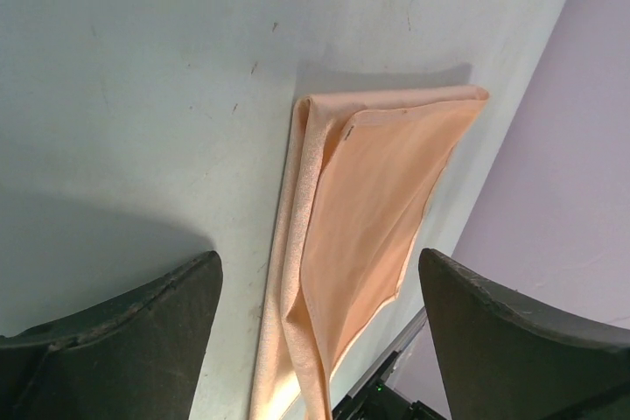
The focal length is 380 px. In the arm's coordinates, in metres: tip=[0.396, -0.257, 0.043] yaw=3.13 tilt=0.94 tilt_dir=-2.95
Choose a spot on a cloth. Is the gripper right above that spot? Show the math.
Cloth: at (374, 139)
Where the gripper would land: (256, 224)
Gap right in the image ≈ 0.082 m
Gap up in the image ≈ 0.007 m
Image right, in the arm's axes = (cos(yaw), sin(yaw)) = (cos(3.13), sin(3.13)) = (-1.000, 0.012)
Image up, in the arm's axes = (-sin(yaw), cos(yaw)) = (-0.012, -1.000)
Move = gap right · image right + gap up · image up = 0.082 · (-1.000, 0.012) + 0.007 · (-0.012, -1.000) = (-0.082, -0.006) m
New position = tip + move = (0.396, -0.257) + (-0.082, -0.006) = (0.314, -0.263) m
Distance to move = √((-0.082)² + (-0.006)²) = 0.082 m
Lined up (within 0.02 m)? 0.082 ≥ 0.02, so no
